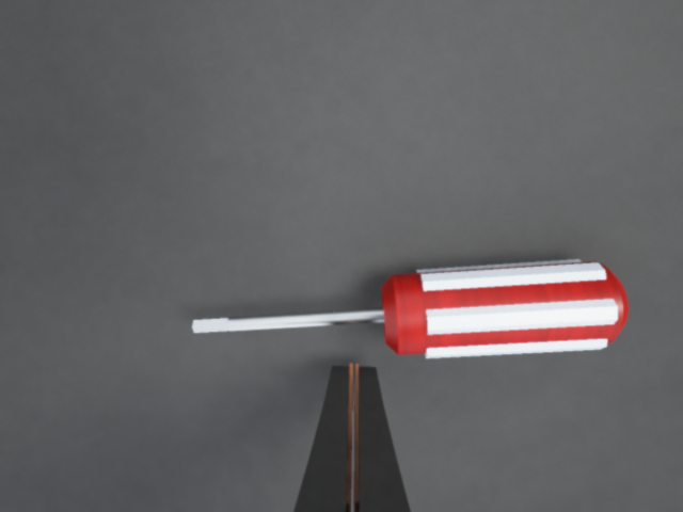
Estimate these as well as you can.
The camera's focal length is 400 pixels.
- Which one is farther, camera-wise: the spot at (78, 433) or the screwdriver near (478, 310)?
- the spot at (78, 433)
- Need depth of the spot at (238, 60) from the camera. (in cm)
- 9.1 centimeters
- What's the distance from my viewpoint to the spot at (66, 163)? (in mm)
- 103 millimeters
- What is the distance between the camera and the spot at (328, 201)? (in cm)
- 10.6 centimeters
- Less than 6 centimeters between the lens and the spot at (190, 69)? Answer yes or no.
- no
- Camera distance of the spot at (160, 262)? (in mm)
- 116 millimeters
